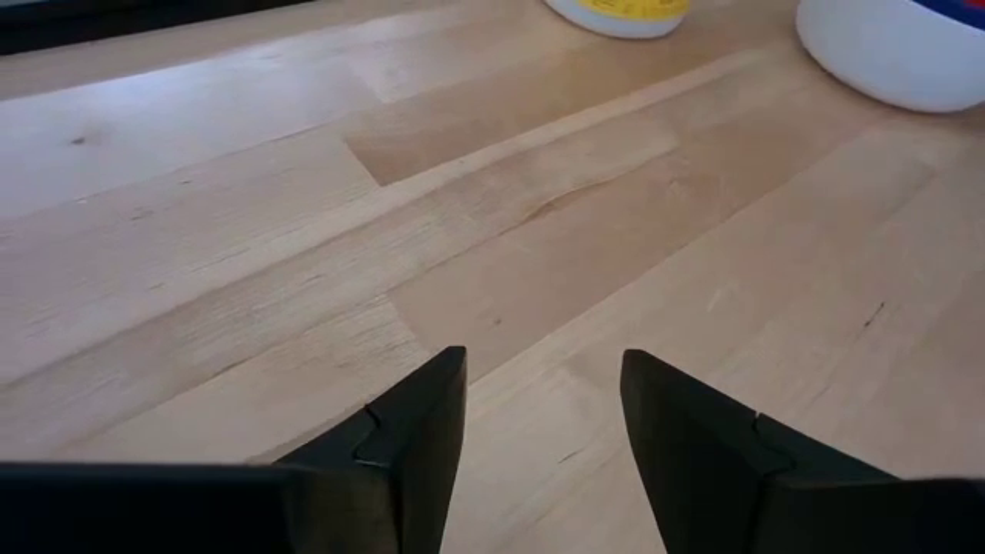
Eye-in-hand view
### Relative to my fingertips, how far to the side is the white bowl located at (x=904, y=53)? Answer in a sentence.
The horizontal offset in the image from the tool tip to the white bowl located at (x=904, y=53) is 23.2 centimeters to the right.

### the depth at the white bowl located at (x=904, y=53)? Answer in a sentence.
The range from the camera to the white bowl located at (x=904, y=53) is 29.4 centimeters.

### How much should the hand move up or down, in its own frame, to line up with the white bowl located at (x=904, y=53)? Answer in a sentence.
Viewed through the wrist-mounted camera, the white bowl located at (x=904, y=53) is displaced vertically from the gripper's boresight by 8.3 centimeters up.

